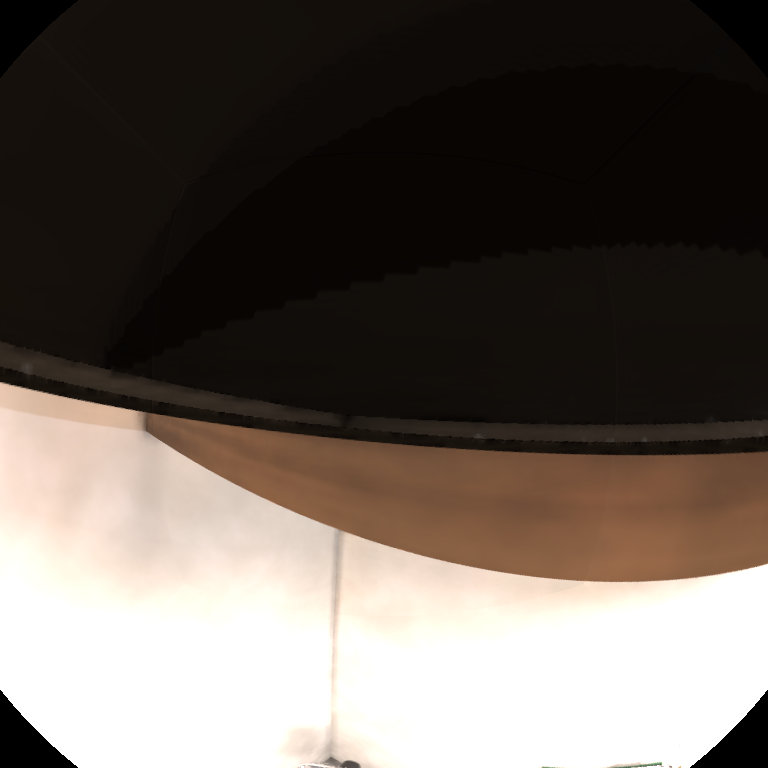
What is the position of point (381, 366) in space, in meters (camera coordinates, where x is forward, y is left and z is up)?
(0.275, 0.002, 0.016)

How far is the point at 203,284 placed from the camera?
0.397ft

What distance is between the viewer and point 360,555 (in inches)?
43.74

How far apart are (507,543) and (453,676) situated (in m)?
1.283

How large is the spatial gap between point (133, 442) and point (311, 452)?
0.650 meters

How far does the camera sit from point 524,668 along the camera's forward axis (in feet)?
2.097

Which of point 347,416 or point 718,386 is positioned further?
point 347,416

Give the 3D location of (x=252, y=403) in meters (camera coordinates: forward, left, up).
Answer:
(0.976, 0.466, -0.069)

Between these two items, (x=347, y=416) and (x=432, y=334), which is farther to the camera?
(x=347, y=416)

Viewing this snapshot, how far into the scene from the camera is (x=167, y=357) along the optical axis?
319mm

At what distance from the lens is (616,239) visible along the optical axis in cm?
6.2

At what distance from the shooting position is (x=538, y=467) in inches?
5.62

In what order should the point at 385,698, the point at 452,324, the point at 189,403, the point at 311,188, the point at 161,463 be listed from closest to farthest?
1. the point at 311,188
2. the point at 452,324
3. the point at 161,463
4. the point at 189,403
5. the point at 385,698

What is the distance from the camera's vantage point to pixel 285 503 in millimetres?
241

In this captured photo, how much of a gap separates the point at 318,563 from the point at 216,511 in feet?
1.823

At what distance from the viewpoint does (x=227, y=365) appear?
1.119 ft

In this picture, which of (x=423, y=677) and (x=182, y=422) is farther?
(x=423, y=677)

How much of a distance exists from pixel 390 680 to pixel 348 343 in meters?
1.565

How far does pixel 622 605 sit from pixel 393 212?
119.3 cm

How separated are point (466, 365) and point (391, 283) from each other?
0.466 feet

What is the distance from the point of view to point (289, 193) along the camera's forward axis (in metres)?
0.066

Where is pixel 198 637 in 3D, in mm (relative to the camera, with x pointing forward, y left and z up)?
(567, 600, -820)

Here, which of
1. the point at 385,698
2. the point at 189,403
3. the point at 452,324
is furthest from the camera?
the point at 385,698
